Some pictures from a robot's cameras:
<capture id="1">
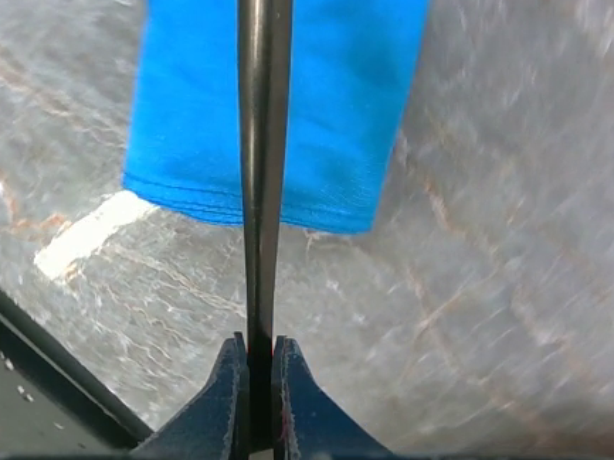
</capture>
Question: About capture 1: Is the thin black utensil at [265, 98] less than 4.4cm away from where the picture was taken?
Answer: No

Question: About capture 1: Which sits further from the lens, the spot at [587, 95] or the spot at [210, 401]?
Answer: My answer is the spot at [587, 95].

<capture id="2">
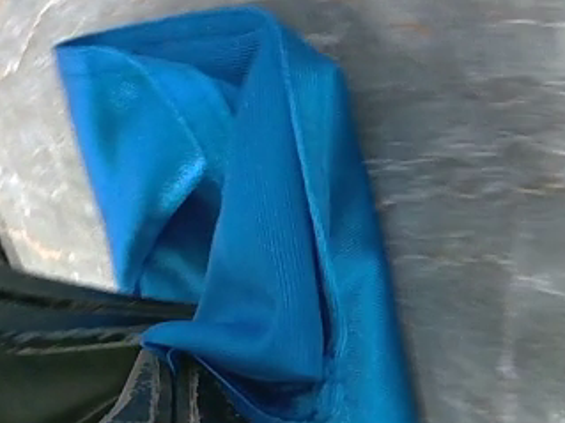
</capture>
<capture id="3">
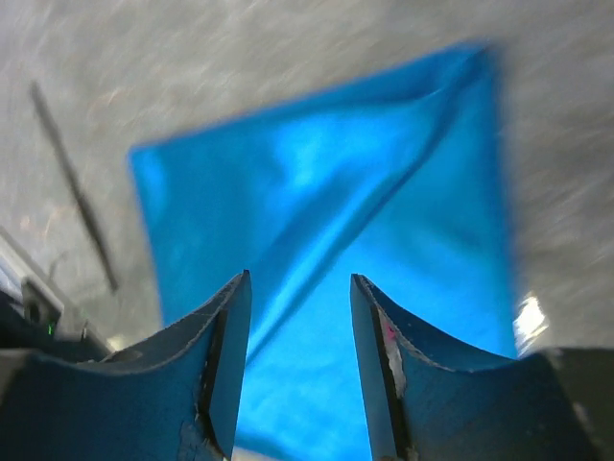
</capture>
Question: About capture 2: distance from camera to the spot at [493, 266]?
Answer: Roughly 13.4cm from the viewpoint.

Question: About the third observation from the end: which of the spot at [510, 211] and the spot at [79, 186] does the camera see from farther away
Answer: I think the spot at [510, 211].

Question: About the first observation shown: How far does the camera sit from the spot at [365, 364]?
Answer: The spot at [365, 364] sits about 26.0cm away.

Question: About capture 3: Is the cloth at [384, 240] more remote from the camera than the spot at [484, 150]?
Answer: Yes

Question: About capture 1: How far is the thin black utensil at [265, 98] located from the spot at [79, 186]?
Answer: It comes to 12.8cm.

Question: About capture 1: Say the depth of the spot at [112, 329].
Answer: Depth: 23.2cm.

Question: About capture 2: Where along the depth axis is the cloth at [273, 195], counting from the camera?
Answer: Looks like 14.4cm.

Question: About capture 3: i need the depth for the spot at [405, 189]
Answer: Approximately 17.1cm.

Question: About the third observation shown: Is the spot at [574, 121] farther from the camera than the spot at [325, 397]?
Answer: No

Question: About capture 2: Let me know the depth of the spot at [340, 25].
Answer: Close to 14.2cm.

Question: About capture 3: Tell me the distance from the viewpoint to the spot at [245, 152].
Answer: 22.0cm from the camera.

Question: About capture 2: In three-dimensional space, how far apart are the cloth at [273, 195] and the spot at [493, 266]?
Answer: About 4.4cm, straight-line.

